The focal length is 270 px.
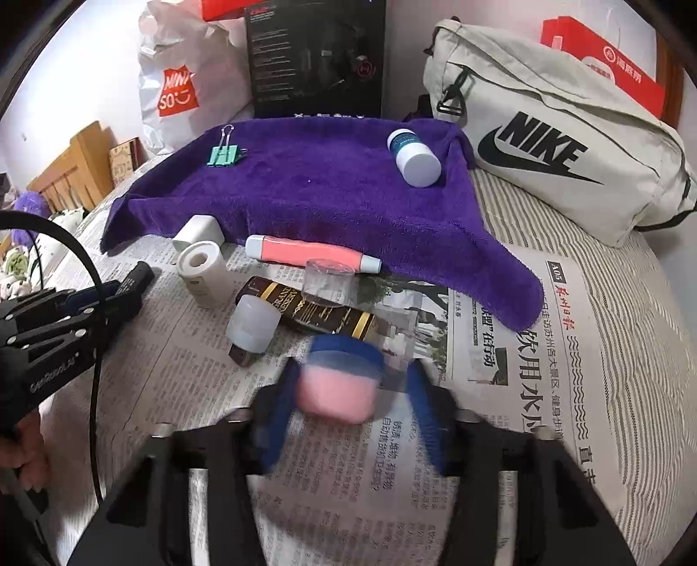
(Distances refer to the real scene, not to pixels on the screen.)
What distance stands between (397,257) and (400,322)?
0.038 metres

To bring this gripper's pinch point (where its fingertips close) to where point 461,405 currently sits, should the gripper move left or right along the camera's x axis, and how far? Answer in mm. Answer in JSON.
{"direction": "right", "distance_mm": 50}

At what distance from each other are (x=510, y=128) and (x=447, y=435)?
286 mm

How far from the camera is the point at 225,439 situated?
62 mm

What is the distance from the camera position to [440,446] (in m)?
0.067

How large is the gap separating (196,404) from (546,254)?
254 mm

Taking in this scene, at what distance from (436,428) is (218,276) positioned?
131 millimetres

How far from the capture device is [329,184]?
0.739ft

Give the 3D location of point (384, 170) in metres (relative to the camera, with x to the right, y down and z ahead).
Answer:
(0.030, -0.124, 0.243)

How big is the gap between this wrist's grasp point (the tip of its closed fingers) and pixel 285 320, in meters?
0.045

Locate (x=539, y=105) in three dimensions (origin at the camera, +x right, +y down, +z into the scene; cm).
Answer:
(19.0, -19.5, 17.0)

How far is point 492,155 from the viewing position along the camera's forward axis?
238 millimetres

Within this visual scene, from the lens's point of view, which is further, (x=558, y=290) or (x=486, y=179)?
(x=486, y=179)

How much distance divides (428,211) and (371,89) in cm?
24.6

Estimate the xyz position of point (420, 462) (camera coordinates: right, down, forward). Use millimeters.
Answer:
(28, 71, 96)

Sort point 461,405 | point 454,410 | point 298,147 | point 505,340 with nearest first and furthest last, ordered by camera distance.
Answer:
point 454,410, point 461,405, point 505,340, point 298,147

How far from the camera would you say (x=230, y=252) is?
179 mm

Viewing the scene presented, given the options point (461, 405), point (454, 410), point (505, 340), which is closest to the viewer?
point (454, 410)

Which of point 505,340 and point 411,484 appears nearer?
point 411,484

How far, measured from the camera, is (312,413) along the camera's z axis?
11.2 centimetres

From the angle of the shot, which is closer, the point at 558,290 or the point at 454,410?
the point at 454,410

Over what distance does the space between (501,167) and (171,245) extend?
13.41 inches

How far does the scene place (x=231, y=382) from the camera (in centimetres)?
12.0

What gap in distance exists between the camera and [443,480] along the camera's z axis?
89mm

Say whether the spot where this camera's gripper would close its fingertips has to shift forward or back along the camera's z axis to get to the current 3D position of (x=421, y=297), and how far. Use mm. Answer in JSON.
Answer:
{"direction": "forward", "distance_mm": 25}

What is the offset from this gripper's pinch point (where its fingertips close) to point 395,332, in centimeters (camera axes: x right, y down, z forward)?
(2.1, -1.7, 1.1)

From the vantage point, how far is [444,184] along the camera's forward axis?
22.6 cm
